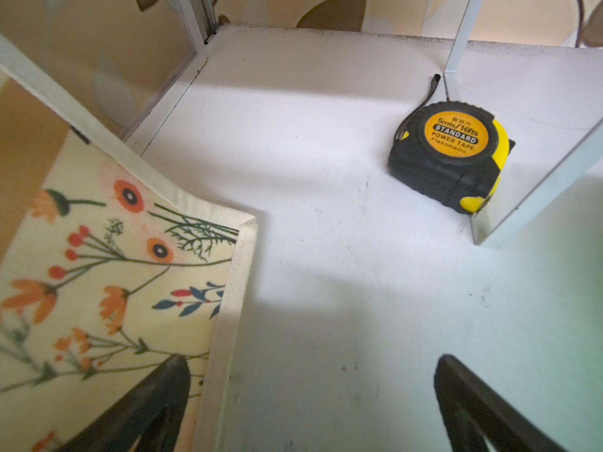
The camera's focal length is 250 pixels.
Input: What's the distance to the tape measure @ x=453, y=146 from the camera position? [centimeters]
Output: 16.9cm.
Input: Jaw opening for the tape measure @ x=453, y=146? [centimeters]
Output: 7.5cm.
